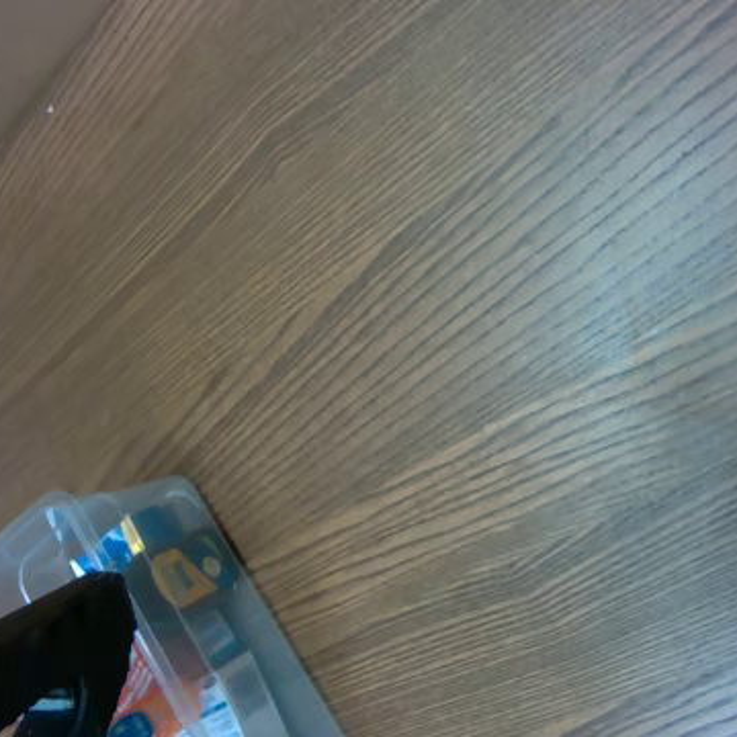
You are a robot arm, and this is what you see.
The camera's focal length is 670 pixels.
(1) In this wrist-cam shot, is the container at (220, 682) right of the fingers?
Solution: No
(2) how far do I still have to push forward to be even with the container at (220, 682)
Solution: 206 millimeters
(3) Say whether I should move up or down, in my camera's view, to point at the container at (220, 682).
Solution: Down
